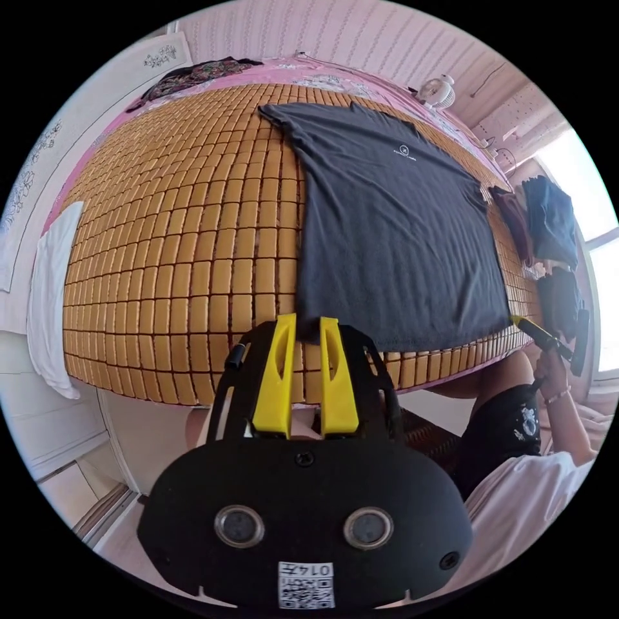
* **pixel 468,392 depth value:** 17.3 in.
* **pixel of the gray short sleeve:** 393,232
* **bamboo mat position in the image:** 193,258
